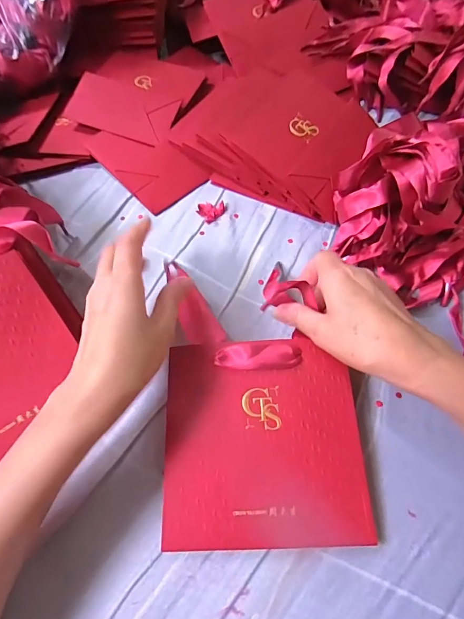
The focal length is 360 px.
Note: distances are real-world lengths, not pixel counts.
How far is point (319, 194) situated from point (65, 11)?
1.270 feet

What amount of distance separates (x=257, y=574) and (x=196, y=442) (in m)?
0.092

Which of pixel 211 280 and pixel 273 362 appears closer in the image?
pixel 273 362

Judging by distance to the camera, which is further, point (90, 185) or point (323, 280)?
point (90, 185)

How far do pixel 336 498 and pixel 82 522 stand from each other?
178 mm

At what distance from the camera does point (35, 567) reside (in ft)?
0.801

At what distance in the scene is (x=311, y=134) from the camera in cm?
38.8

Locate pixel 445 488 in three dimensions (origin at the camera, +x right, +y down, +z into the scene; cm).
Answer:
(15.1, 12.6, 25.9)

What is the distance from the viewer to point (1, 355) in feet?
0.935

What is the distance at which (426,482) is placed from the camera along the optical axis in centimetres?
26.0

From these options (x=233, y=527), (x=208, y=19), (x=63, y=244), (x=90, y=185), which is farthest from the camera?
(x=208, y=19)

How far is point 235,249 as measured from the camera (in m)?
0.371

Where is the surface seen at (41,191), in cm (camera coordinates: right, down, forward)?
(-23.2, -14.4, 43.6)

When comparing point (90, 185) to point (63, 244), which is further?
point (90, 185)

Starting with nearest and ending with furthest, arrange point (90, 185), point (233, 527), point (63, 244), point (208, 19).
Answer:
1. point (233, 527)
2. point (63, 244)
3. point (90, 185)
4. point (208, 19)

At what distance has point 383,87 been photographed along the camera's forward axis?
419 millimetres

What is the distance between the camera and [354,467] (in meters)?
0.252

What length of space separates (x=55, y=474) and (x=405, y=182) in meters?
0.336

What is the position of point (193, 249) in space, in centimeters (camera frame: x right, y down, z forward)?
(-4.0, -6.2, 37.5)

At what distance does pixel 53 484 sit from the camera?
0.211 metres

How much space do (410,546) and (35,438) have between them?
24.9cm

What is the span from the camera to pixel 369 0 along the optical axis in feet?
1.711

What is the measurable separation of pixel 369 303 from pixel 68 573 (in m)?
0.271
